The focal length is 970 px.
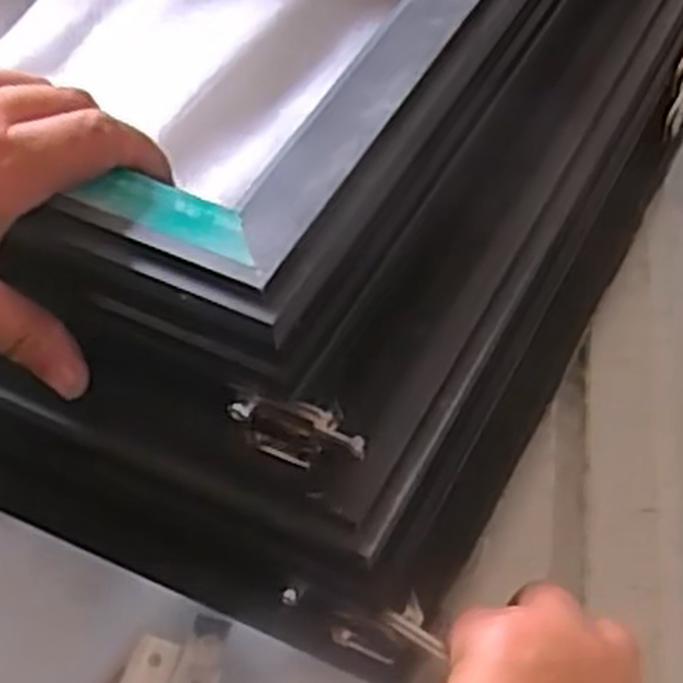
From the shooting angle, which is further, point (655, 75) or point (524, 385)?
point (655, 75)

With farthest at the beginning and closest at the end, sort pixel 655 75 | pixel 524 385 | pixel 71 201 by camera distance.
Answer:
pixel 655 75 > pixel 524 385 > pixel 71 201

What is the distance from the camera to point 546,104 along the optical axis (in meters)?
0.455

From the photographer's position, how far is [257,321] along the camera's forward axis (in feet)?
1.089

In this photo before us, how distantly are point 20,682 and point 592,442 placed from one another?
10.81 inches

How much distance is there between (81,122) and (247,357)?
9.8 centimetres

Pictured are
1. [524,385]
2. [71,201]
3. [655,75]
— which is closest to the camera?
[71,201]

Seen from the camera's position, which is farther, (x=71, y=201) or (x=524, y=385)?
(x=524, y=385)

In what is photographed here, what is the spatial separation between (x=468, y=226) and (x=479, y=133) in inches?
1.56

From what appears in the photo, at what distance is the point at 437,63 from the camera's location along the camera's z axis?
1.317ft

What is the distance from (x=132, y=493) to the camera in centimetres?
40.0

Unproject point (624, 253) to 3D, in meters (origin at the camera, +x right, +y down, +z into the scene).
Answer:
(0.144, -0.043, 0.494)

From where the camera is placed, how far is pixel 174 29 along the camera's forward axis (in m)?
0.654

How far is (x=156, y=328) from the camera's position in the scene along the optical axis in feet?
1.166

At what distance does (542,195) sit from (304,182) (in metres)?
0.136

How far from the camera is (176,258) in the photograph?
1.123ft

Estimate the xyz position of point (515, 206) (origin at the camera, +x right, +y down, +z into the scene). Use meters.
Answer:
(0.078, -0.058, 0.435)

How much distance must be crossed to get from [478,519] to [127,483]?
143mm

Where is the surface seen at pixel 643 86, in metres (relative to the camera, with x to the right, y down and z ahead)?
(0.157, -0.129, 0.513)

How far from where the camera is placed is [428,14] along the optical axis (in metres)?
0.416

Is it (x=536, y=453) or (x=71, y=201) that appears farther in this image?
(x=536, y=453)

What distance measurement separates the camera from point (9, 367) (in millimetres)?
391
